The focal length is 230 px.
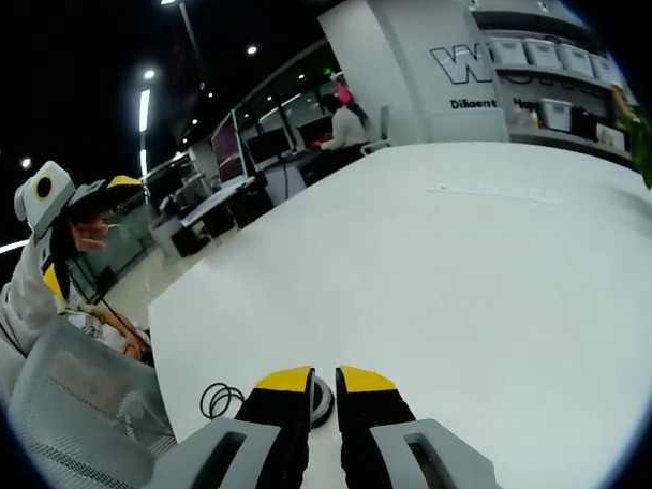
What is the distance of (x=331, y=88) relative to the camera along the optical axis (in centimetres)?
306.9

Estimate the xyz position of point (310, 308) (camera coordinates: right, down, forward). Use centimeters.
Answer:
(-1.8, 7.4, 25.7)

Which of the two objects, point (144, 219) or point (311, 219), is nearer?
point (311, 219)

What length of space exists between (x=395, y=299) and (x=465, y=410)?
0.14m

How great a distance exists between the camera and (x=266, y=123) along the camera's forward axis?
158.39 inches

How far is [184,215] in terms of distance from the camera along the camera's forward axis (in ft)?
2.50

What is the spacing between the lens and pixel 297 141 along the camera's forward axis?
13.071 ft

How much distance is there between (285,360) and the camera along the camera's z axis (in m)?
0.20

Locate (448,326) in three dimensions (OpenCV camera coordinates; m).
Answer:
(0.109, 0.072, 0.171)

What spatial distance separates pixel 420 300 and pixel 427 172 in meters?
0.45

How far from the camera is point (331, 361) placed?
0.604ft

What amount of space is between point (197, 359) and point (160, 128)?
4.79 meters

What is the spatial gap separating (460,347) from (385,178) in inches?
20.56

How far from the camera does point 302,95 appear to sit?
3.39m

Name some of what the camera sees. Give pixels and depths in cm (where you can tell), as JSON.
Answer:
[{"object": "wheel", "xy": [321, 398], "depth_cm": 13.6}, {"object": "rings", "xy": [221, 398]}]

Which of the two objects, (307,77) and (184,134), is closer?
(307,77)

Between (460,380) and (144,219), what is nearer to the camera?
(460,380)

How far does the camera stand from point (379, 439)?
0.149ft
